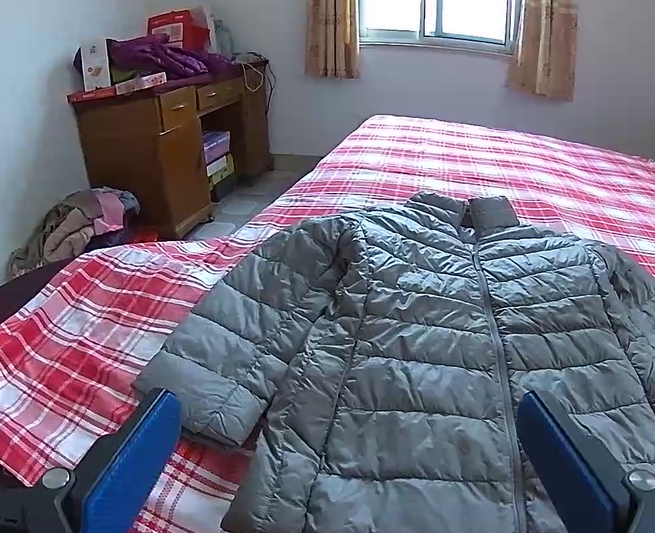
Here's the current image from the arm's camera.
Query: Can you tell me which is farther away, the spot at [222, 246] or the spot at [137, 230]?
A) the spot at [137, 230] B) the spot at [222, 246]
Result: A) the spot at [137, 230]
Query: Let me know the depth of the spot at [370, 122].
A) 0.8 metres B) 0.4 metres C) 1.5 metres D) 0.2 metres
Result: C) 1.5 metres
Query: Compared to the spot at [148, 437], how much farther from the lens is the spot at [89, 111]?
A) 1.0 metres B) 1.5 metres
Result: B) 1.5 metres
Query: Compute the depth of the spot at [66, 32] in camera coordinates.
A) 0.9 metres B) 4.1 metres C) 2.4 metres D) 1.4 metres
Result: D) 1.4 metres
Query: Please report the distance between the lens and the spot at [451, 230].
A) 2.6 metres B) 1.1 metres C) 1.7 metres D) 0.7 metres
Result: D) 0.7 metres
